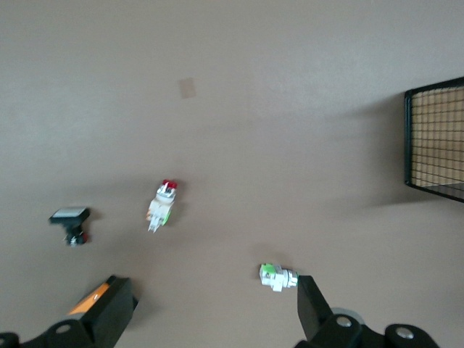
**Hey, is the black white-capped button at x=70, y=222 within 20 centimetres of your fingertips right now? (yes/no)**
No

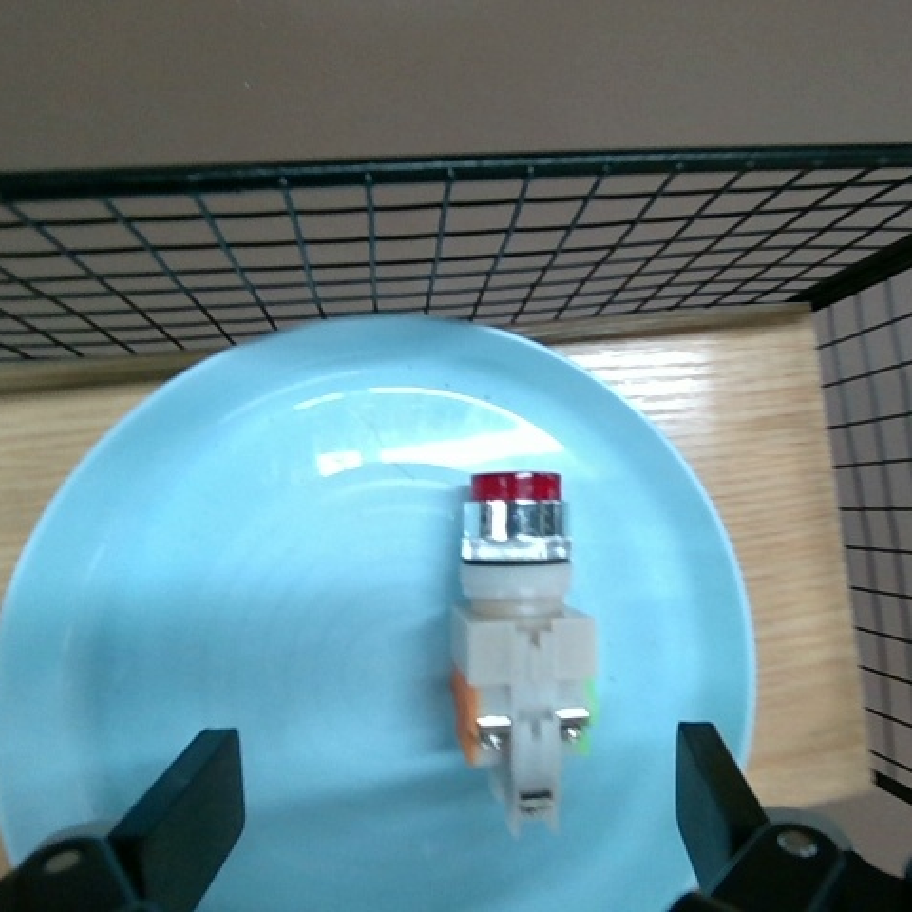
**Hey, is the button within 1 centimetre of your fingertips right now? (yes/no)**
No

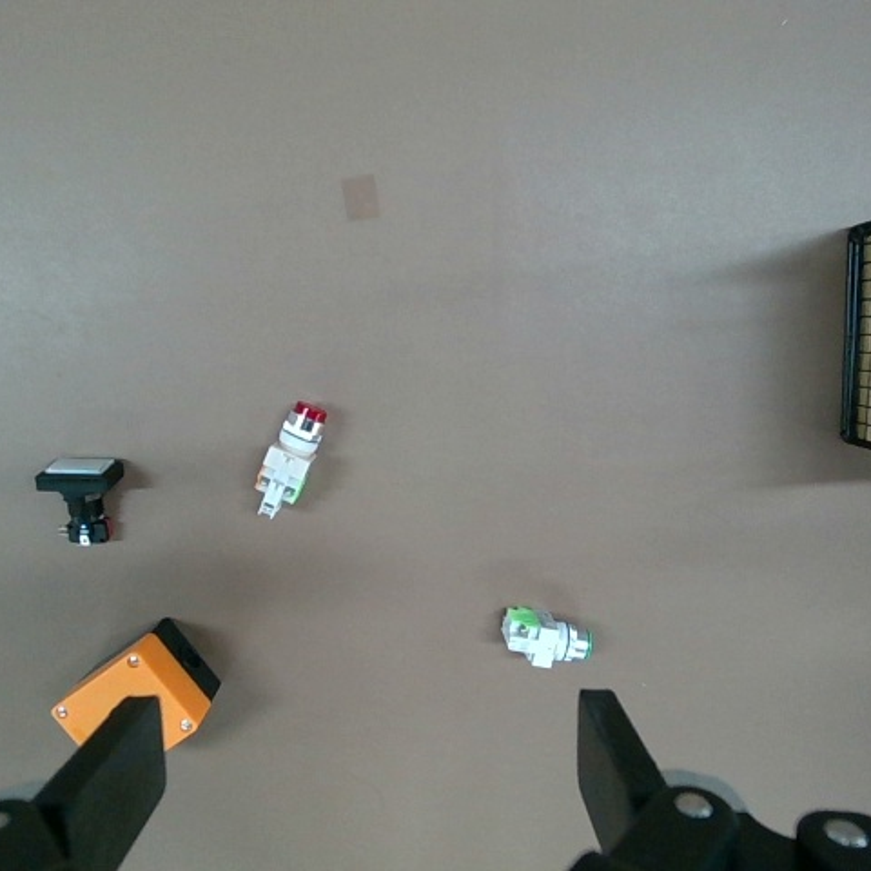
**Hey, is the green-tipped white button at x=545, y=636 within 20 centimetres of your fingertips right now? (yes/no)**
No

